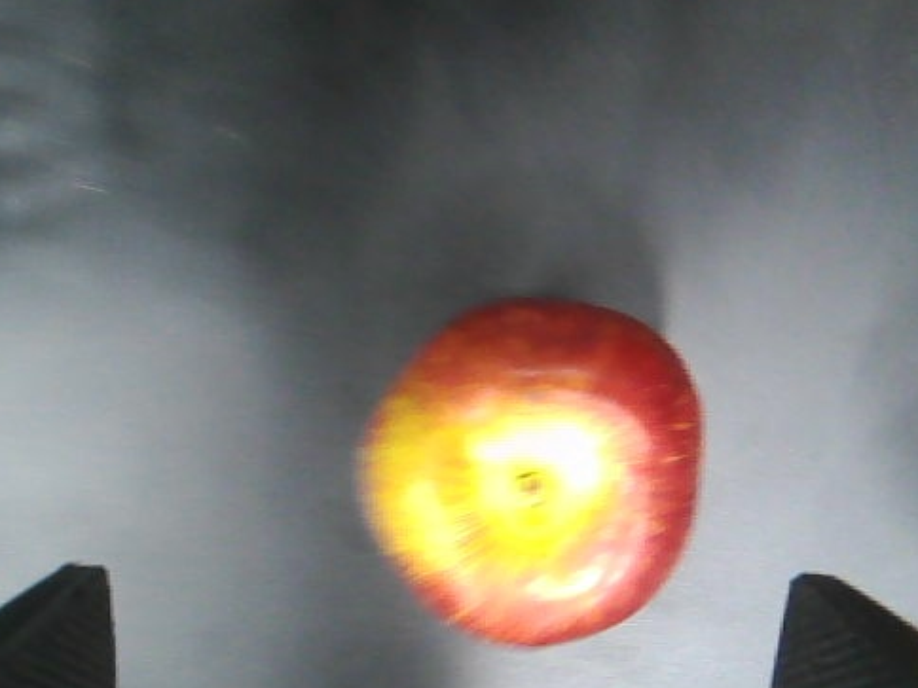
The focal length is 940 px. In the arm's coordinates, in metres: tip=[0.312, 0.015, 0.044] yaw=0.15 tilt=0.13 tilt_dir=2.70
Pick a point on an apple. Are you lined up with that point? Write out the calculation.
Apple: at (532, 472)
Spot straight below the gripper: (483, 465)
Offset right in the picture: about 0.010 m
Offset up in the picture: about -0.001 m
Picture right, in the arm's axes = (cos(yaw), sin(yaw)) = (cos(0.15), sin(0.15)) = (0.989, 0.149)
Picture up, in the arm's axes = (-sin(yaw), cos(yaw)) = (-0.149, 0.989)
Move = offset right * picture right + offset up * picture up = 0.010 * (0.989, 0.149) + (-0.001) * (-0.149, 0.989) = (0.010, 0.001) m
New position = tip + move = (0.312, 0.015) + (0.010, 0.001) = (0.322, 0.016) m
Distance to move = sqrt(0.010^2 + 0.001^2) = 0.010 m
Lined up (within 0.02 m)? 0.010 < 0.02, so yes
